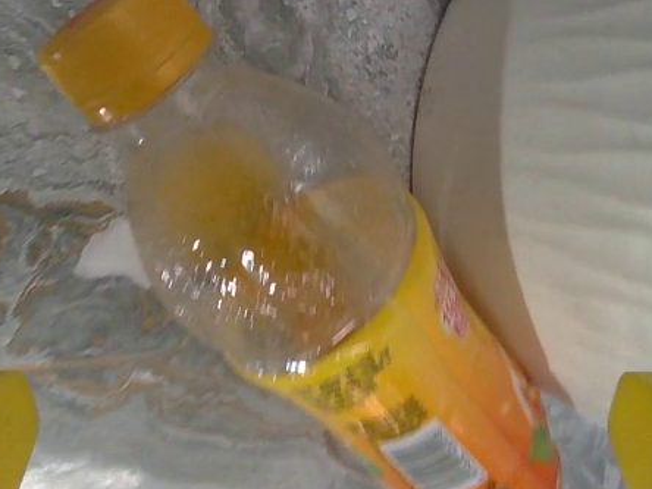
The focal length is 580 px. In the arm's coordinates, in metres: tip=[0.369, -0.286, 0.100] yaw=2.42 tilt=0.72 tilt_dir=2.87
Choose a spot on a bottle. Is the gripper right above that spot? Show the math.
Bottle: pixel (287, 245)
Going straight down, the gripper lands at: (194, 320)
Gap right in the image ~ 0.016 m
Gap up in the image ~ 0.018 m
Image right, in the arm's axes = (cos(yaw), sin(yaw)) = (cos(2.42), sin(2.42)) = (-0.751, 0.661)
Image up, in the arm's axes = (-sin(yaw), cos(yaw)) = (-0.661, -0.751)
Move = gap right * image right + gap up * image up = 0.016 * (-0.751, 0.661) + 0.018 * (-0.661, -0.751) = (-0.024, -0.003) m
Goal = tip + move = (0.369, -0.286) + (-0.024, -0.003) = (0.345, -0.289) m
Length of the move = sqrt((-0.024)**2 + (-0.003)**2) = 0.024 m
Lined up (within 0.02 m)? 0.024 >= 0.02, so no
